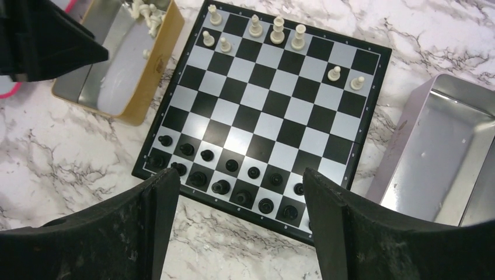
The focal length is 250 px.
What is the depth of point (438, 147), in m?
0.332
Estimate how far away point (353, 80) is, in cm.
33.6
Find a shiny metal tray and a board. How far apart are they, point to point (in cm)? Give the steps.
Shiny metal tray: pixel (434, 180), depth ≈ 32.6 cm
Board: pixel (255, 107), depth ≈ 34.7 cm
Offset in the image plane ≈ 25.1 cm
Depth offset = 34.7 − 32.6 = 2.1 cm
Total distance = √(offset in the image plane² + depth offset²) = √(25.1² + 2.1²) = 25.2 cm
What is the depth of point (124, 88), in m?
0.386
